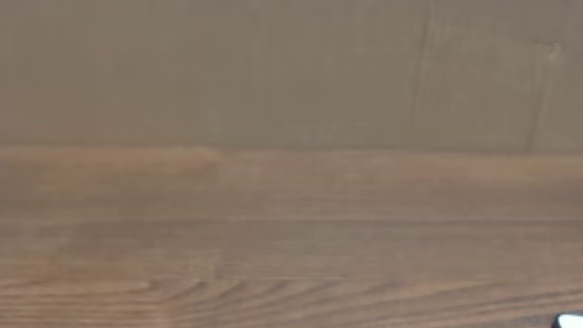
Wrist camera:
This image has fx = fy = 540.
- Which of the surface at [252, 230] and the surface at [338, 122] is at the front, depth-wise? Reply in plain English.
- the surface at [252, 230]
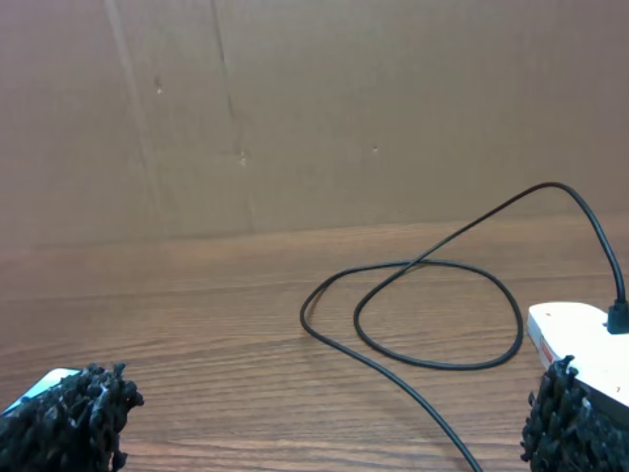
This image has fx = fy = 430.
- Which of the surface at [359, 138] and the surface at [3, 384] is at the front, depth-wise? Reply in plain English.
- the surface at [3, 384]
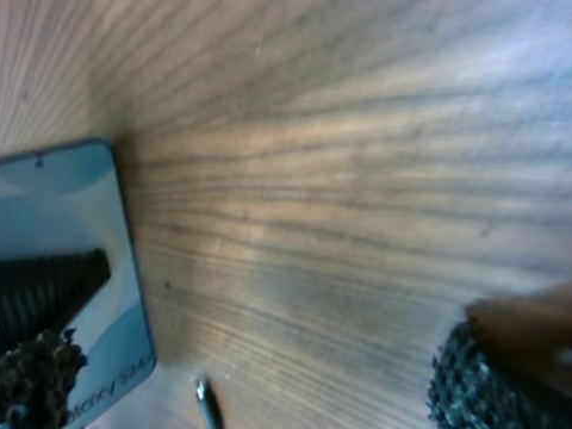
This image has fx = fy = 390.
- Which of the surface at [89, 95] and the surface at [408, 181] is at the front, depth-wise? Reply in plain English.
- the surface at [408, 181]
